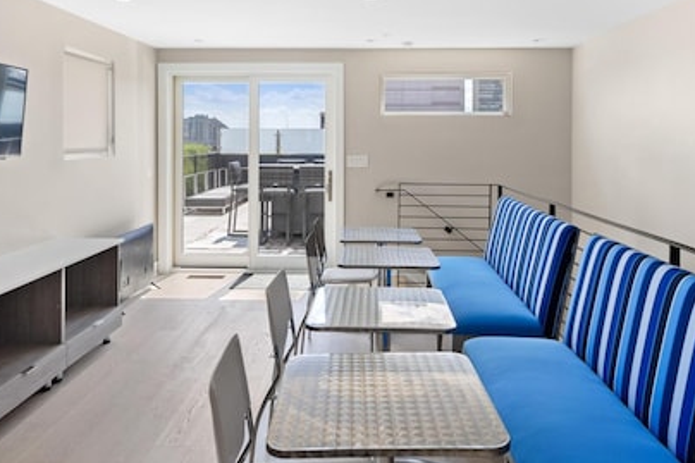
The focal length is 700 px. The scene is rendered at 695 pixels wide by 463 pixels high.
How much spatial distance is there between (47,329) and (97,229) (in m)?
1.69

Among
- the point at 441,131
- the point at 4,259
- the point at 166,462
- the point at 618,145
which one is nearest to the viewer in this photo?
the point at 166,462

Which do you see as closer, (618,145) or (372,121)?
(618,145)

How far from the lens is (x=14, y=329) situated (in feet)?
12.5

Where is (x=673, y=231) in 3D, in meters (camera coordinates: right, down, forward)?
(2.12, 0.00, 4.51)

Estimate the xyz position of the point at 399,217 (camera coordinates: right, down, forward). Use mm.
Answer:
(505, -134, 6718)

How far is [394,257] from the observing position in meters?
3.94

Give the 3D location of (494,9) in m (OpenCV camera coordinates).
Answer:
(0.99, -1.50, 4.66)

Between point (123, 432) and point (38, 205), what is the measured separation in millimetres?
1917

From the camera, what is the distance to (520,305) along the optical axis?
353cm

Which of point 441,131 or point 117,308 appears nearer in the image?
point 117,308

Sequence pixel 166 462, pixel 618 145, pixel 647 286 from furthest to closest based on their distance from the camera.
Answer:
1. pixel 618 145
2. pixel 166 462
3. pixel 647 286

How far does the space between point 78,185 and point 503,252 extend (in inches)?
118

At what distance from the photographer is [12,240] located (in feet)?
13.5

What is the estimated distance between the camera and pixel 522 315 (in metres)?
3.32

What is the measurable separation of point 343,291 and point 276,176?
398 centimetres

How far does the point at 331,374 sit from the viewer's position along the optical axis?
196 cm

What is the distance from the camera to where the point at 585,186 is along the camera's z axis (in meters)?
6.22

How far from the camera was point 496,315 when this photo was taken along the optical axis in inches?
130

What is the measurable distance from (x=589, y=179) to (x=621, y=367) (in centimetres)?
405

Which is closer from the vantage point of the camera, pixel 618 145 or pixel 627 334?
pixel 627 334

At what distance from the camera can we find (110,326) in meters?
4.43

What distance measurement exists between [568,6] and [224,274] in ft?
12.7
